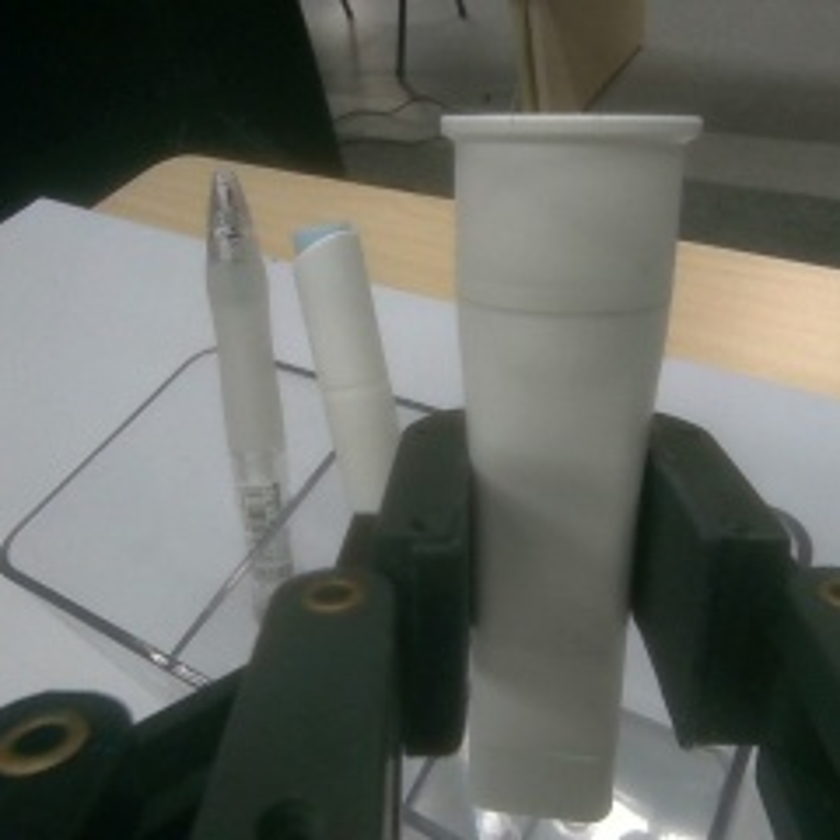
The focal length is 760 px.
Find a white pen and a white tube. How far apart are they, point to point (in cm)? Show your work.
White pen: pixel (232, 253), depth: about 14.5 cm
White tube: pixel (330, 271), depth: about 12.8 cm
Gap across the image: about 2.3 cm
Depth gap = 14.5 - 12.8 = 1.7 cm
Distance = sqrt(gap across the image^2 + depth gap^2) = sqrt(2.3^2 + 1.7^2) = 2.9 cm
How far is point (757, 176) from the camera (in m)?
1.57
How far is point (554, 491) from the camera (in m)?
0.08
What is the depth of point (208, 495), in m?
0.17
